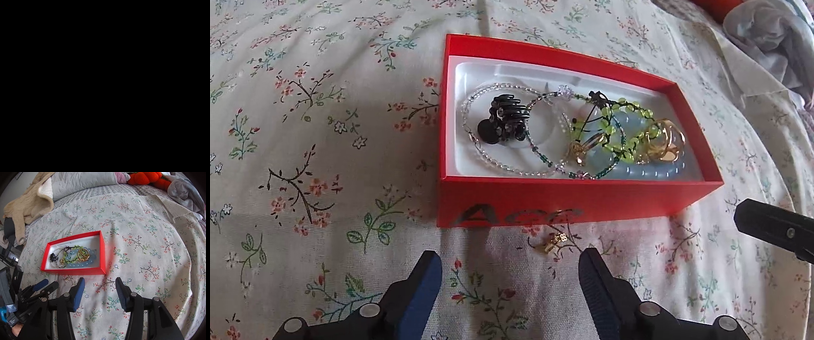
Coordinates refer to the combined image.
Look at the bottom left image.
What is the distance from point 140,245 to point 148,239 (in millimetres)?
37

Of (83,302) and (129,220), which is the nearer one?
(83,302)

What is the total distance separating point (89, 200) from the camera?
0.329 meters

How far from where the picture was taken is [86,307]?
17.0 centimetres

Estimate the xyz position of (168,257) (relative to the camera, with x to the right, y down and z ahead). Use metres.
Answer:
(0.186, -0.005, 0.160)

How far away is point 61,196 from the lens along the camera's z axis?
50.3 cm

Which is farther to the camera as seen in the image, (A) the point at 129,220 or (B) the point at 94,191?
(B) the point at 94,191

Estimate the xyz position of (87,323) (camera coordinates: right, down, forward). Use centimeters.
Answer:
(-3.2, 15.9, 14.6)

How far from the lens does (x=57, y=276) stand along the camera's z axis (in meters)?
0.231

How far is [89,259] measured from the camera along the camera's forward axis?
173mm

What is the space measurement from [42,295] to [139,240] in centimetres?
28.2

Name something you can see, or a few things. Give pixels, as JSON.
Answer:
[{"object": "beige garment", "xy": [28, 202]}]

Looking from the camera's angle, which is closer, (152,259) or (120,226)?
(152,259)

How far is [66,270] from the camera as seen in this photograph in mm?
165

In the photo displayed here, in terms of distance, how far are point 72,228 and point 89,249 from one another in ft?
0.594

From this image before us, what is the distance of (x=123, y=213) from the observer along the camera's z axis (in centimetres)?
28.7

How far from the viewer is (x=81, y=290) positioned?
9.1cm

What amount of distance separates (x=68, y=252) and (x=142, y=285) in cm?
19.8
